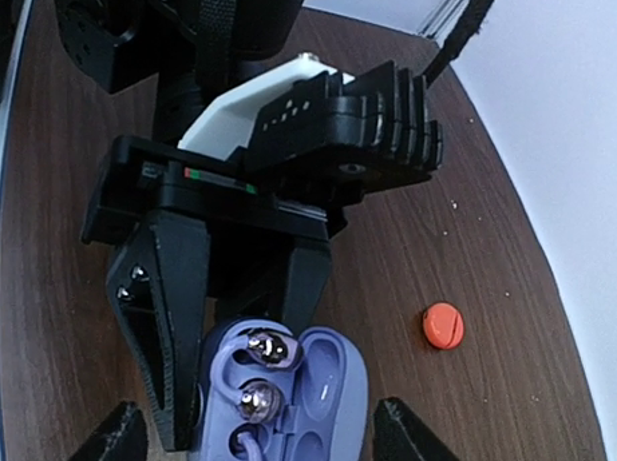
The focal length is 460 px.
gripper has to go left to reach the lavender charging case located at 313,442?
no
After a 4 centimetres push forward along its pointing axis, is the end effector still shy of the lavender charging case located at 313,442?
no
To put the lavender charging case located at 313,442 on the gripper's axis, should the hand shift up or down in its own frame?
down
